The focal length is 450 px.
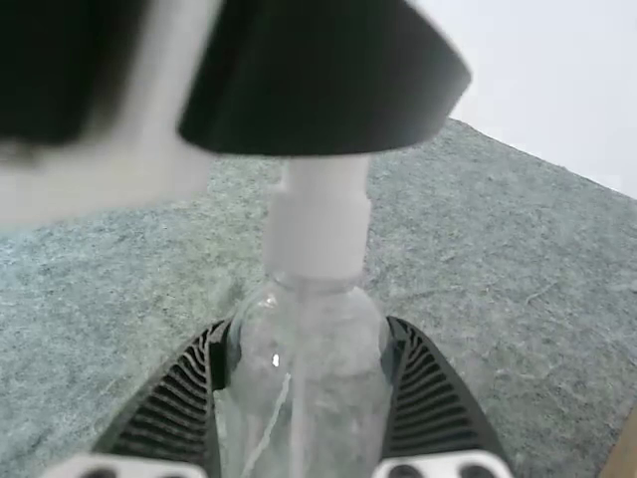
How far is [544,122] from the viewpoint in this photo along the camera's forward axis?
0.39 m

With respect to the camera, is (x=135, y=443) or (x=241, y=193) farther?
(x=241, y=193)

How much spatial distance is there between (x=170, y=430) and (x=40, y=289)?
9.62 inches

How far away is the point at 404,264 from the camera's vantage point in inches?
11.98

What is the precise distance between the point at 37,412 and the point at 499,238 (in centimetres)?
30.6

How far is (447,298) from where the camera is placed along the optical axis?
0.29 meters

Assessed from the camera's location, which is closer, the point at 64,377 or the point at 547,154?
the point at 64,377

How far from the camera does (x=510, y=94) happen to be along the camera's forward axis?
15.85 inches

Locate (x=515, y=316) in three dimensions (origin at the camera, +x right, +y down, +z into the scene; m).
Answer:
(0.118, 0.047, 0.281)

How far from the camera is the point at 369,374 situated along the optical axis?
125mm

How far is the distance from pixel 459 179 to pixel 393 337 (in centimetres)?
28.5

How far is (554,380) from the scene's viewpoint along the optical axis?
0.25 metres

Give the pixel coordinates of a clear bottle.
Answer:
[300, 399]

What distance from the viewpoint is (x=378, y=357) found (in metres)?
0.13

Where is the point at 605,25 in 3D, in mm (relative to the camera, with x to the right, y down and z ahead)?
(209, -161, 336)

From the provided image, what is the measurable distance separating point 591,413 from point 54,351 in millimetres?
294

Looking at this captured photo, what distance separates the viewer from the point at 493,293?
0.962 ft

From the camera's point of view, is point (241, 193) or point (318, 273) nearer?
point (318, 273)
